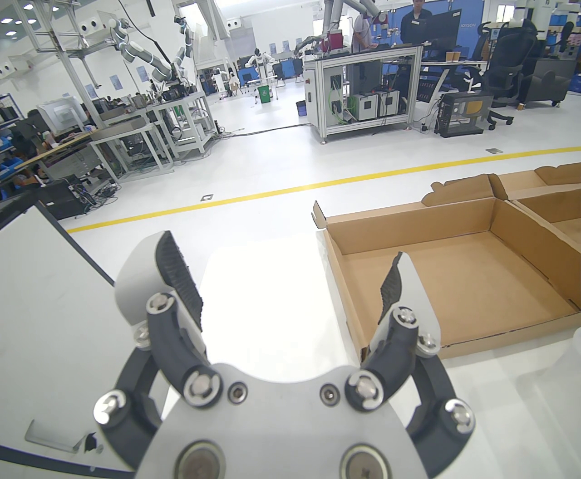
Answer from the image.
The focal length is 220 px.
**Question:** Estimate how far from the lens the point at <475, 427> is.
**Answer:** 7.7 in

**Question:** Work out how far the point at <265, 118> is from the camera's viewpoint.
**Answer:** 170.1 in

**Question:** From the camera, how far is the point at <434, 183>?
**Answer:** 22.6 in

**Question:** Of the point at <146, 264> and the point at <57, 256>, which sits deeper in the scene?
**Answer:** The point at <57, 256>

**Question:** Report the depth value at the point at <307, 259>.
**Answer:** 16.7 in

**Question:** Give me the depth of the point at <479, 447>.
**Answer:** 7.2 in

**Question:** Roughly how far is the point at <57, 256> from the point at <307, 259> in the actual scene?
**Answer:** 19.5 in

